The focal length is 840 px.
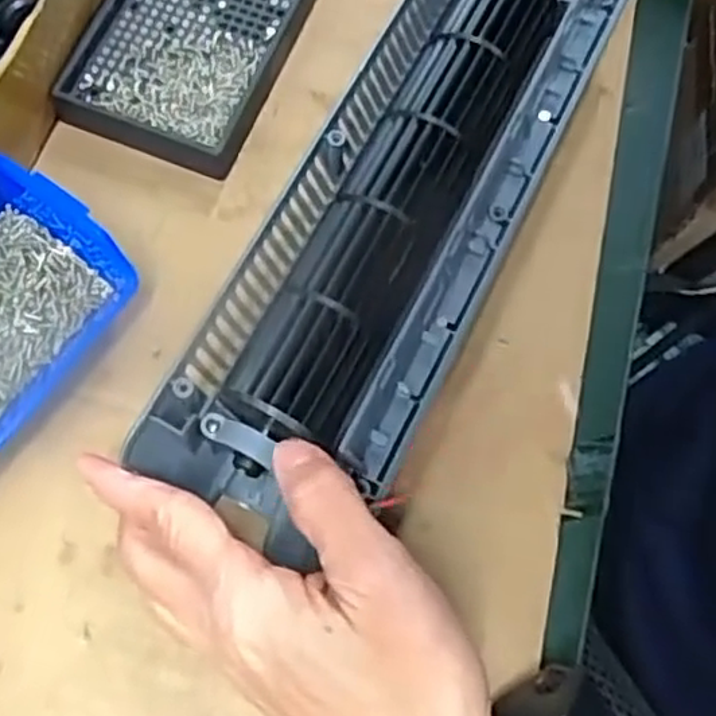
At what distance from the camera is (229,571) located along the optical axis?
26.7cm

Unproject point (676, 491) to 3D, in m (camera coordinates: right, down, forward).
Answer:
(0.125, 0.050, 0.372)

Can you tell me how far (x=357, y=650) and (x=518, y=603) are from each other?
10.0 cm

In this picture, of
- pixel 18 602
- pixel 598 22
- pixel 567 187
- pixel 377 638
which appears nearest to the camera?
pixel 377 638

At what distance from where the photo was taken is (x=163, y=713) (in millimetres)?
318

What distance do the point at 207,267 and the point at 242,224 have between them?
2.7 centimetres

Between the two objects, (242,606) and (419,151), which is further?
(419,151)

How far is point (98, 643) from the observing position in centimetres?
31.9

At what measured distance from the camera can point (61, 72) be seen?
36.8 centimetres

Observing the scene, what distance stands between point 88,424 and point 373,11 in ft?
0.808

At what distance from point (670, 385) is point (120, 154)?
267mm

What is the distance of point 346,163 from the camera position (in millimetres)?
360

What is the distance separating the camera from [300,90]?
39.7 cm

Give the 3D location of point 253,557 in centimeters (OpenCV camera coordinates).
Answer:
(-3.3, 6.0, 27.0)

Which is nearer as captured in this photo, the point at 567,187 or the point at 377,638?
the point at 377,638

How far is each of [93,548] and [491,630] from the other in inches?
5.88

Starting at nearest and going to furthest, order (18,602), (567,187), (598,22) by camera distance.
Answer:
(18,602), (598,22), (567,187)

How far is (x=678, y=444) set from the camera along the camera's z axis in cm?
37.7

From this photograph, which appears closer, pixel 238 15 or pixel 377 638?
pixel 377 638

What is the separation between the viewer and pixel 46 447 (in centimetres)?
33.6

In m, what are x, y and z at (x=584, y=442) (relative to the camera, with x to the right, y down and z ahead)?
(0.087, 0.030, 0.358)

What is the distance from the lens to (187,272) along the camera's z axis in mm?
364

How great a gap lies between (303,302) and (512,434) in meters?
0.105
